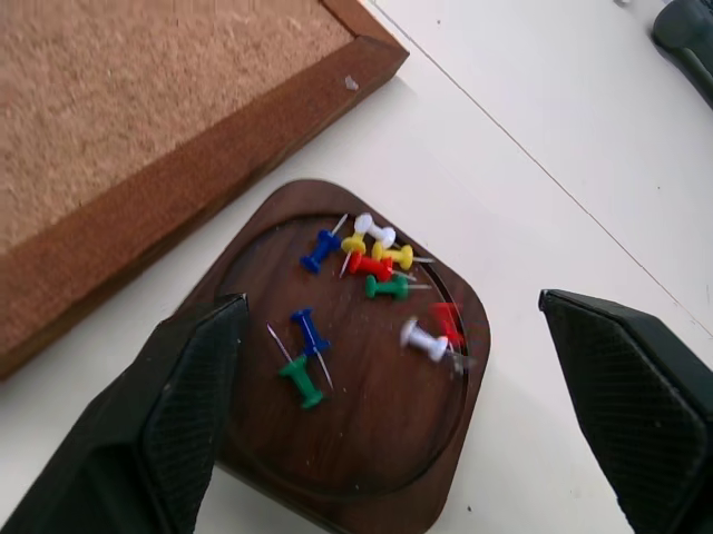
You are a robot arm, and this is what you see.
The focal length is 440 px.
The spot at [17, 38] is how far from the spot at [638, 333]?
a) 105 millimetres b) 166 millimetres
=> b
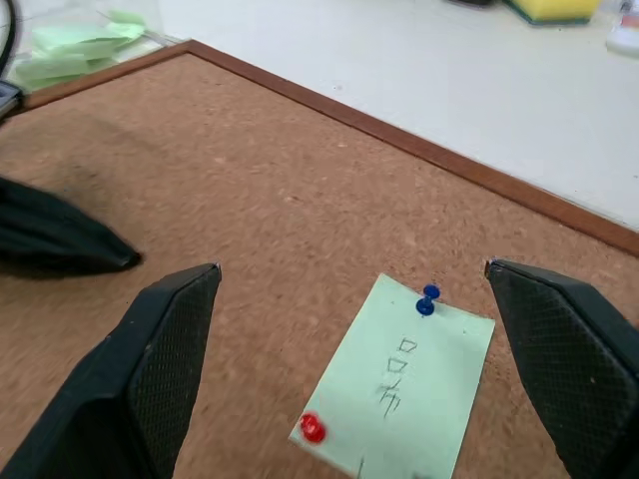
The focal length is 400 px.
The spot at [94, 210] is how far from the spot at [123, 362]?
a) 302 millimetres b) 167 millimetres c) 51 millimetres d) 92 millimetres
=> b
